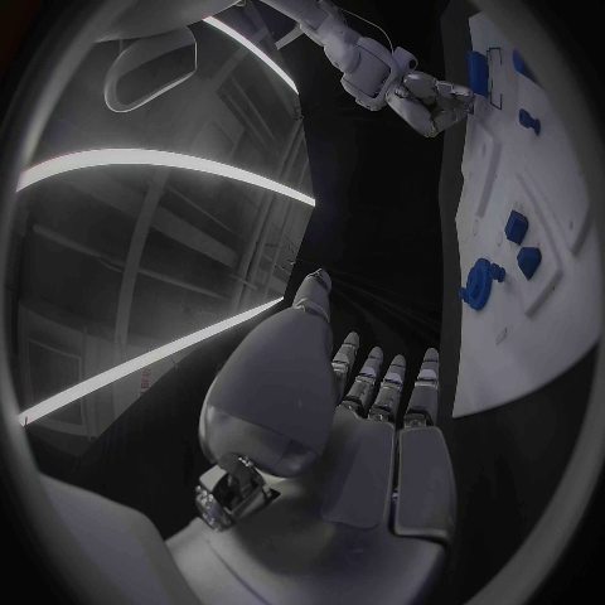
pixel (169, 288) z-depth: 1917 mm.
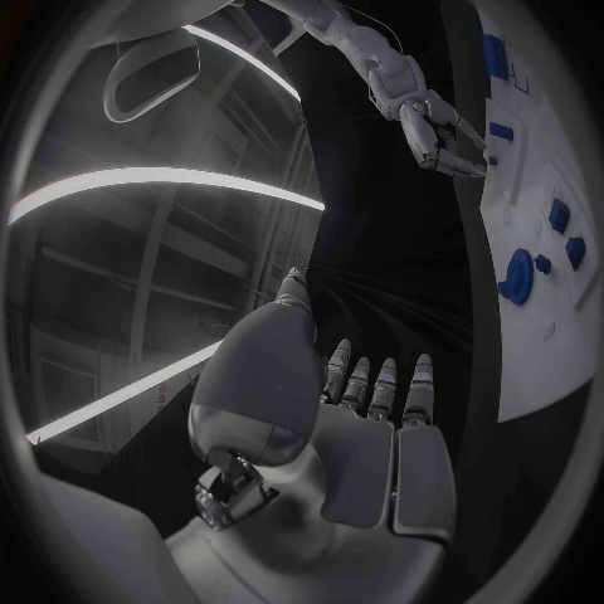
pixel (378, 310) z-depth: 1135 mm.
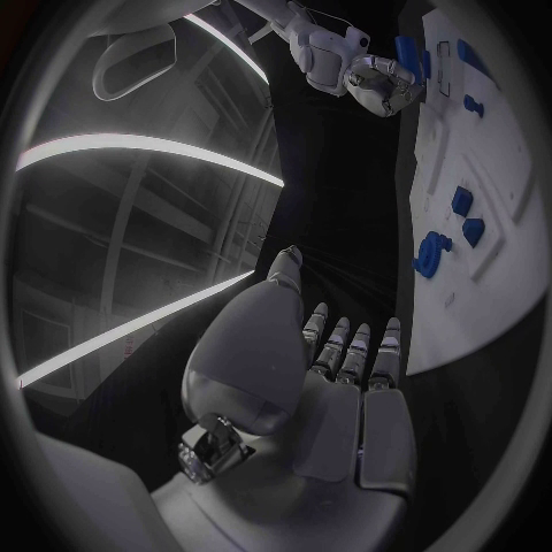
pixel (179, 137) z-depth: 1735 mm.
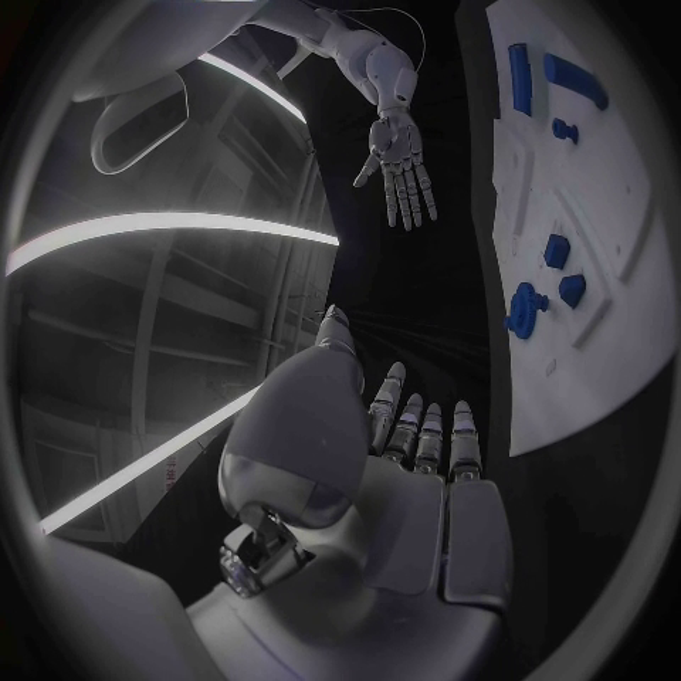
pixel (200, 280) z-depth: 1911 mm.
